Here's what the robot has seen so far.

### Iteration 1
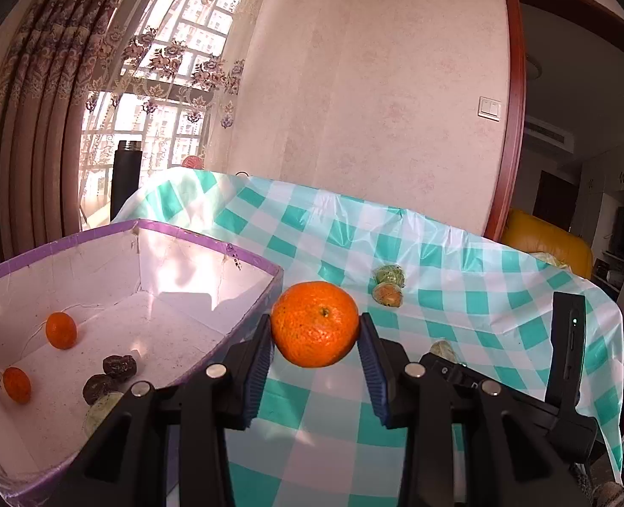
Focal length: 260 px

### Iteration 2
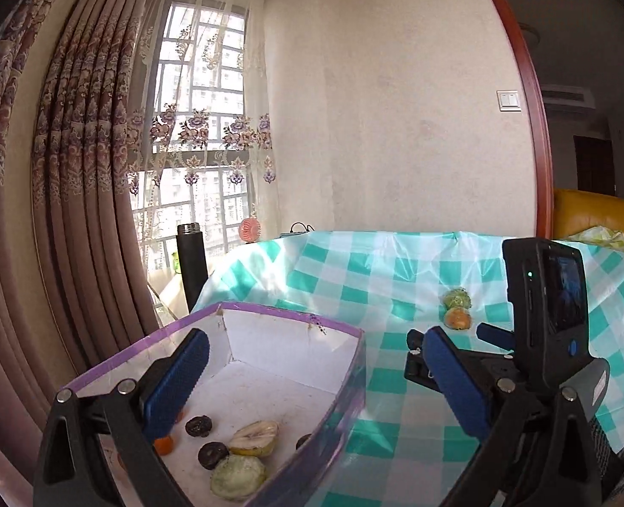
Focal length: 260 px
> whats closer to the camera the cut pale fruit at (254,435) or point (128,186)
The cut pale fruit at (254,435)
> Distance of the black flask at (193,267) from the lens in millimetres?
539 mm
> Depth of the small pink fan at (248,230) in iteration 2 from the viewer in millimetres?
938 mm
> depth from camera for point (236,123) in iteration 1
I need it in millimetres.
1085 mm
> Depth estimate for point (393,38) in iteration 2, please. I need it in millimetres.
860 mm
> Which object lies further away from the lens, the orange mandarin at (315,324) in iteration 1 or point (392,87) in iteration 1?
Point (392,87) in iteration 1
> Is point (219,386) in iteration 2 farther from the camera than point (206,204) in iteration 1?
No
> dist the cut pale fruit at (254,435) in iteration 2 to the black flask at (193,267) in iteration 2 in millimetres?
401 mm
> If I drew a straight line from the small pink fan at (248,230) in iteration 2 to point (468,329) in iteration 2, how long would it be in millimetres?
774 mm
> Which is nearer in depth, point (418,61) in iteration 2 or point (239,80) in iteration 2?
Point (418,61) in iteration 2
